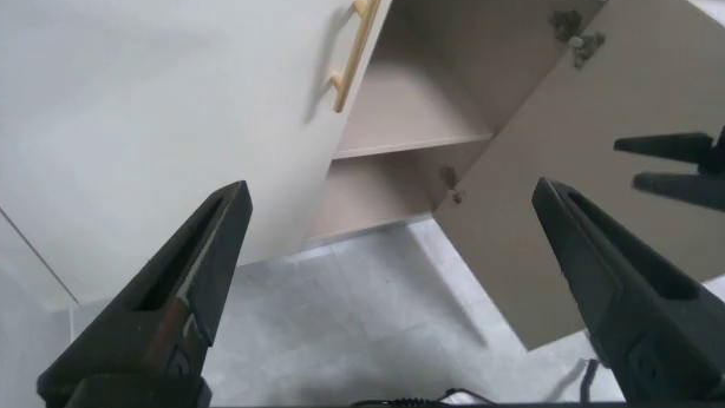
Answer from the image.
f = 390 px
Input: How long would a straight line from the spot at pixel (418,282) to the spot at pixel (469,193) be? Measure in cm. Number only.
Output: 27.8
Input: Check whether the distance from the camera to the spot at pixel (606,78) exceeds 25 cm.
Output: Yes.
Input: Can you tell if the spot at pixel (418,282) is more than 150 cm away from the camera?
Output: No.
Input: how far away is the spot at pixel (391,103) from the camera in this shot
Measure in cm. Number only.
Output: 71.2
